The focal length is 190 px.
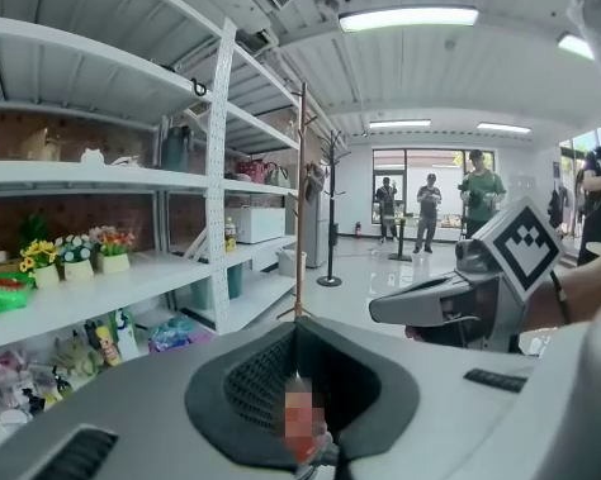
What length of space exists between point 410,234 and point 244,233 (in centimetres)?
502.0

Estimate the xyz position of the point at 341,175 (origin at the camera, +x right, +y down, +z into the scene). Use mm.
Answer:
(1158, -1801, 5097)

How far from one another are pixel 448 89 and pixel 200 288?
4.308 m

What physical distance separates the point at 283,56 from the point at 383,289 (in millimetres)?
3160

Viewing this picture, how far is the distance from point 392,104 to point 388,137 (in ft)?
6.484

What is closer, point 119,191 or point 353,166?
point 119,191

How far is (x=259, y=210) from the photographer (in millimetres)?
1336

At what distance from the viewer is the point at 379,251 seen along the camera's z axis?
3797 mm

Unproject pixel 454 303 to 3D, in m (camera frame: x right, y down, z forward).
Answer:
(0.134, 0.056, 0.138)

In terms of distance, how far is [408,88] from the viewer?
7.822 feet

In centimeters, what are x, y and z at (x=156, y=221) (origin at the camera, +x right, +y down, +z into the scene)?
(-95.7, -11.9, 108.4)

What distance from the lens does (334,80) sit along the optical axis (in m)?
2.416

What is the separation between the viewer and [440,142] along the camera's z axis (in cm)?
418.3

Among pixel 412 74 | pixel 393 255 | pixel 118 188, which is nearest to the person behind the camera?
pixel 118 188

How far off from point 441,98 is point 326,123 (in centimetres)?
222.1

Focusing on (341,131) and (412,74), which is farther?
(341,131)

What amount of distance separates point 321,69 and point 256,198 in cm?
212.9

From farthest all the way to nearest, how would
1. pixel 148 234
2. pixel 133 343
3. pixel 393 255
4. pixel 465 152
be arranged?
pixel 465 152
pixel 393 255
pixel 148 234
pixel 133 343

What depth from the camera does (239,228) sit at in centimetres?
131.9

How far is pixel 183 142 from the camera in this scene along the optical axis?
0.687m

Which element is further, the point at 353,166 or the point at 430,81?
the point at 353,166

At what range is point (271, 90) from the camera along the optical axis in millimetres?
1297

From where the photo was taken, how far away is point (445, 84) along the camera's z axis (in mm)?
2060
